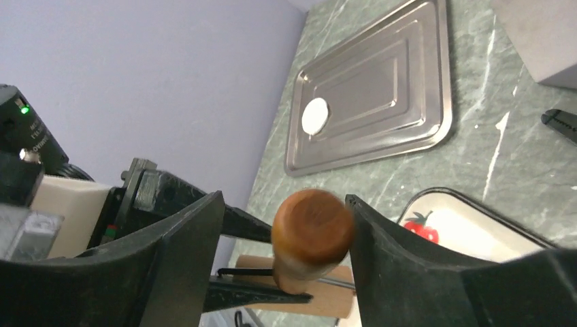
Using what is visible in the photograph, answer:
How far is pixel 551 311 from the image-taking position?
33 millimetres

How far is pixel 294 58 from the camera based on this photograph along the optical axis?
0.738 m

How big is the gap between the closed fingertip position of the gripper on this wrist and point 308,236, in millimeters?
44

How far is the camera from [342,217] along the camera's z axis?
0.364 ft

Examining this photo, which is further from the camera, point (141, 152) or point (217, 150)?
point (217, 150)

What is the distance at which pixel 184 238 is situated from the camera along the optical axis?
0.099 m

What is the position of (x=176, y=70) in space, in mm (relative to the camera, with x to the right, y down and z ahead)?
(-250, -195, 627)

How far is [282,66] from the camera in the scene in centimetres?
76.4

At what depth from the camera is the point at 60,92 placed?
0.525 meters

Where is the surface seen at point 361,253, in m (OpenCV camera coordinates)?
(0.025, 0.034, 0.109)

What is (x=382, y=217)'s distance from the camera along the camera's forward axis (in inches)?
4.25

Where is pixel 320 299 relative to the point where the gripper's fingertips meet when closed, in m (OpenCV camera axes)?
(0.024, 0.074, 0.049)

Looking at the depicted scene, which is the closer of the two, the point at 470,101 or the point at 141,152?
the point at 470,101

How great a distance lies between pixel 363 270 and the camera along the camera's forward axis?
108mm

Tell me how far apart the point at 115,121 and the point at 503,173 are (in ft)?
2.104

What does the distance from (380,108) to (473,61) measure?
0.459ft

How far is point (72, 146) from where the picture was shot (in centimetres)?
54.6

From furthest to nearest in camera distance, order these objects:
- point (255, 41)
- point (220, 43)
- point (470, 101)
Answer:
1. point (255, 41)
2. point (220, 43)
3. point (470, 101)

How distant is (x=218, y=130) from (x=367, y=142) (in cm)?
37.3

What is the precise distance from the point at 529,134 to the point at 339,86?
325 mm

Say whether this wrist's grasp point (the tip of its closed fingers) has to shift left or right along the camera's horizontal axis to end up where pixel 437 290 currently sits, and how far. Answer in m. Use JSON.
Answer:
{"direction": "right", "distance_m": 0.031}

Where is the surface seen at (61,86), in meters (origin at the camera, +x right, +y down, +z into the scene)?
(-0.418, -0.135, 0.525)

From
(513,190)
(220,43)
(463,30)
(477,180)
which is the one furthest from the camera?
(220,43)

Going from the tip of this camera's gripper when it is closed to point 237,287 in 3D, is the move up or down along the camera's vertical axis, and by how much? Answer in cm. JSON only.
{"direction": "down", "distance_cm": 5.4}

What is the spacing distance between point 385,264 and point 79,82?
2.118 ft

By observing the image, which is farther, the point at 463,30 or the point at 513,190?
the point at 463,30

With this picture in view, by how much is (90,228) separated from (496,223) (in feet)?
1.125
